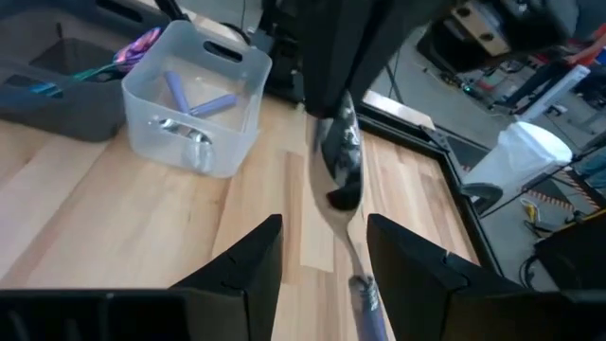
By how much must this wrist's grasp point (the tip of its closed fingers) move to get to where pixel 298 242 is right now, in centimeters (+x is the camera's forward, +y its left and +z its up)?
(24.6, 1.3, -6.4)

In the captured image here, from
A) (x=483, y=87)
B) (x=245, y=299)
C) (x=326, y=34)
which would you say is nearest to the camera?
(x=245, y=299)

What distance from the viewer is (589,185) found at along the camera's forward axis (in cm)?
346.2

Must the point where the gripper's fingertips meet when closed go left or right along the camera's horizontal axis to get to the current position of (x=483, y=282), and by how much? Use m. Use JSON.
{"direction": "right", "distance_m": 0.026}

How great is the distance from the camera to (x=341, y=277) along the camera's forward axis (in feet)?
1.15

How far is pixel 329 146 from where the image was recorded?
10.9cm

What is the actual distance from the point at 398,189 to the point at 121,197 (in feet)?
1.31

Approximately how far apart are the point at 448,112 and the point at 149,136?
366.5 centimetres

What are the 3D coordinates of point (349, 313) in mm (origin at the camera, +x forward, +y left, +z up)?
(324, -52, -150)

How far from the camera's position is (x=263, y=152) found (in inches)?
17.11

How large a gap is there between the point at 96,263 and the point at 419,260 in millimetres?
277

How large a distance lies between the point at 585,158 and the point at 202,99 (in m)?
4.71

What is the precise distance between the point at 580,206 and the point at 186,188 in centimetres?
432.3

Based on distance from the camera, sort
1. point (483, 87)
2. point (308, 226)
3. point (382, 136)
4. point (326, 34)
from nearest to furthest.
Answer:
point (326, 34) < point (308, 226) < point (382, 136) < point (483, 87)

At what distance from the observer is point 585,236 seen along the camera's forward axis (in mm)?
1981

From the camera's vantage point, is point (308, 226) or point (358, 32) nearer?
point (358, 32)

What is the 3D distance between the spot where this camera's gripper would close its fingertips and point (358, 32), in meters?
0.07

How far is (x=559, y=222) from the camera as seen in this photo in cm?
280.5

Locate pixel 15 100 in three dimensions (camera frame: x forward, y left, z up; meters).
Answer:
(0.285, 0.268, 0.067)

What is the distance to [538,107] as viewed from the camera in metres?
4.03

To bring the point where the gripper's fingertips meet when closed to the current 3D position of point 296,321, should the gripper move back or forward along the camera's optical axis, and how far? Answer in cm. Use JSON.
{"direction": "forward", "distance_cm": 18.5}

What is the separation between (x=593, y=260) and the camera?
188.8cm

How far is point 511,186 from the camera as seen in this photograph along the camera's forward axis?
2.04 m

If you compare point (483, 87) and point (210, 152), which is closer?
point (210, 152)

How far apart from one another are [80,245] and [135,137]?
11.7cm

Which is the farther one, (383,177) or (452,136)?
(452,136)

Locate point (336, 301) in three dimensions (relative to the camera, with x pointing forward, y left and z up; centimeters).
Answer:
(32.6, -3.8, -13.8)
